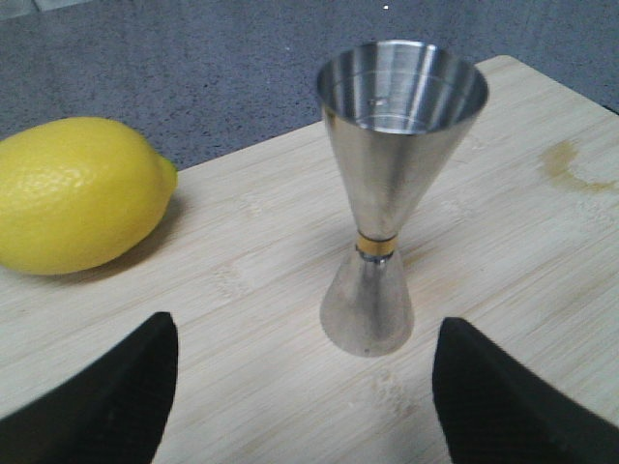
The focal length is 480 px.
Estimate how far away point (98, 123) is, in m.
0.21
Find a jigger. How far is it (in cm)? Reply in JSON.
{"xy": [400, 101], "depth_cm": 14.7}
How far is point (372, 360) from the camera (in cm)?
19.8
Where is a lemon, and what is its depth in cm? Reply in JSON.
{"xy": [87, 188], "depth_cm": 19.5}
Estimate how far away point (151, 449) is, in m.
0.10
